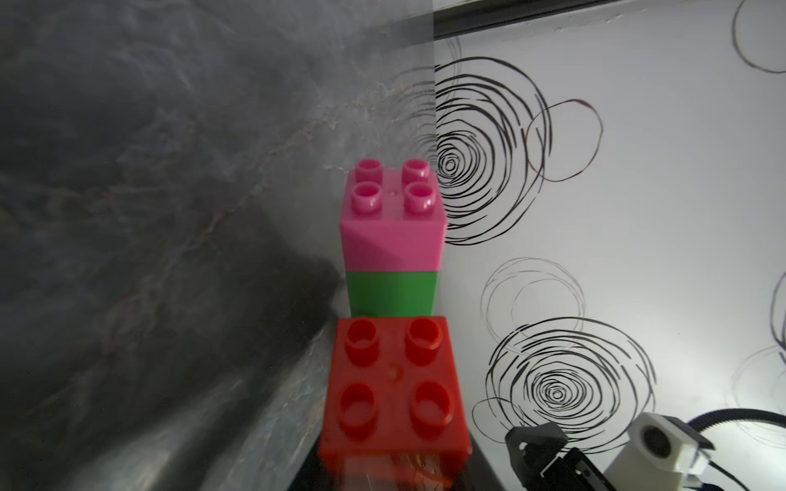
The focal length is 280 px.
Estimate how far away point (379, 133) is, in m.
0.19
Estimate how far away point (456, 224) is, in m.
0.56
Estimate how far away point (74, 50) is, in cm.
4.5
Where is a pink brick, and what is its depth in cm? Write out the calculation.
Position in the image: (394, 220)
Edge pixels: (341, 215), (446, 216)
Size in the image = sqrt((446 - 341)**2 + (216 - 215)**2) = 105 px
Physical size ~ 3.0 cm
Distance from the camera = focal length * physical size / size in the image = 280 * 3.0 / 105 = 8.0 cm
